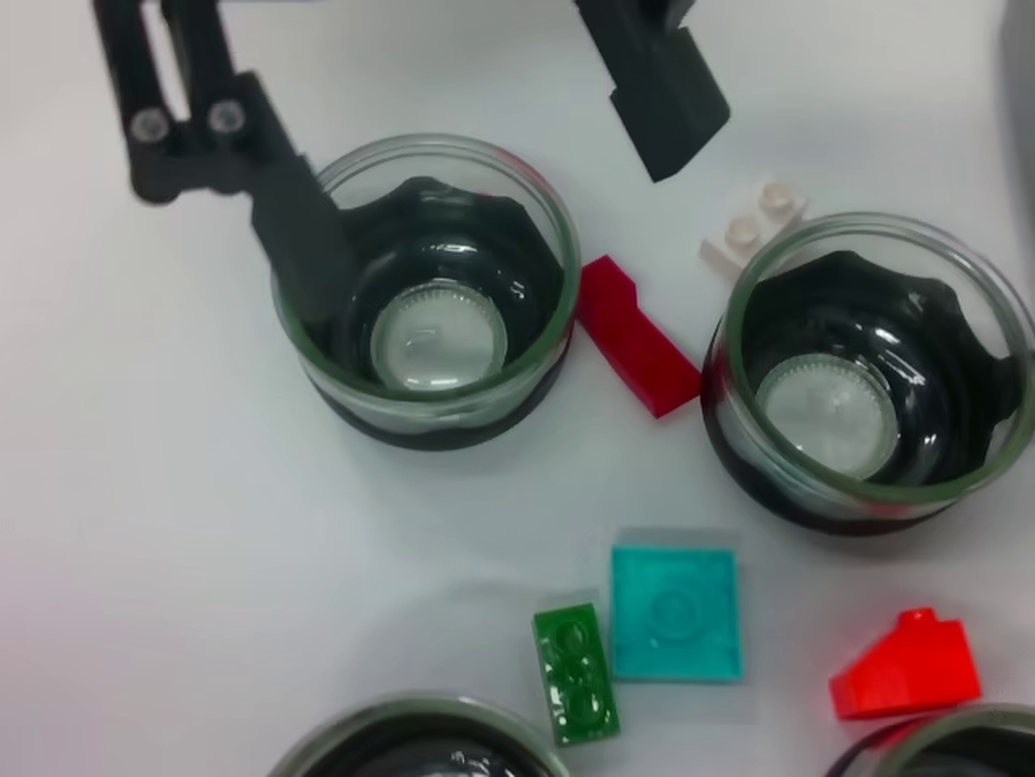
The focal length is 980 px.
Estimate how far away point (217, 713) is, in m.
0.254
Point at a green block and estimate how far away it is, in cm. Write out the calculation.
Location: (576, 683)
Edges: (562, 609), (589, 739)
Apparent size = sqrt((589 - 562)**2 + (739 - 609)**2) = 133 px
Physical size ~ 3.2 cm
Distance from the camera = focal length * physical size / apparent size = 980 * 3.2 / 133 = 23.6 cm
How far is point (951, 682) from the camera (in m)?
0.245
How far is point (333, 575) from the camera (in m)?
0.267
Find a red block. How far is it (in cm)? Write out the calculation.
Location: (922, 670)
Edges: (830, 681), (969, 649)
Apparent size = sqrt((969 - 830)**2 + (681 - 649)**2) = 143 px
Physical size ~ 3.5 cm
Distance from the camera = focal length * physical size / apparent size = 980 * 3.5 / 143 = 24.0 cm
